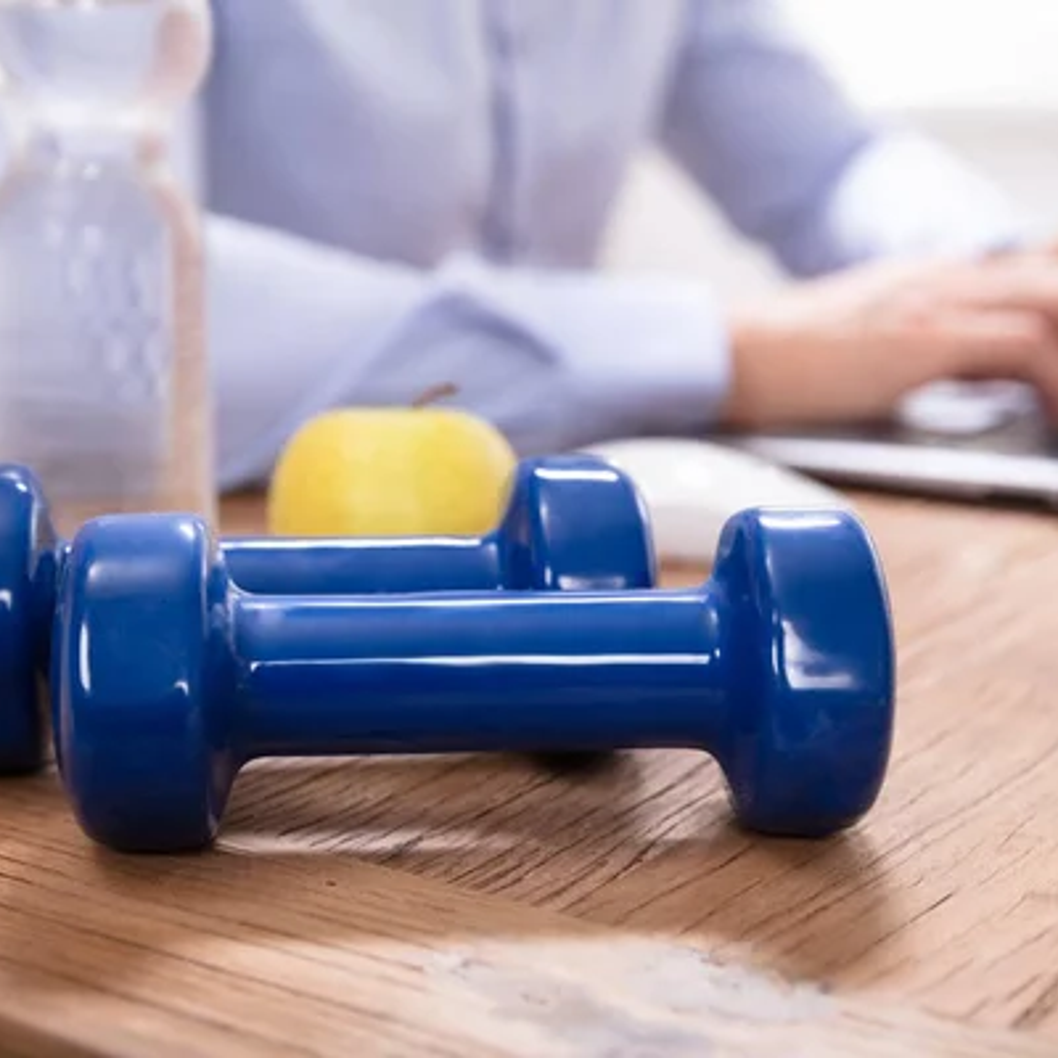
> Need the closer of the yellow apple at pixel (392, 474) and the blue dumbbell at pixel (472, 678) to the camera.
The blue dumbbell.
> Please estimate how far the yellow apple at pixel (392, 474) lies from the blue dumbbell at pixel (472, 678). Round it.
18 centimetres.
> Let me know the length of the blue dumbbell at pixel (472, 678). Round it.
19 centimetres.
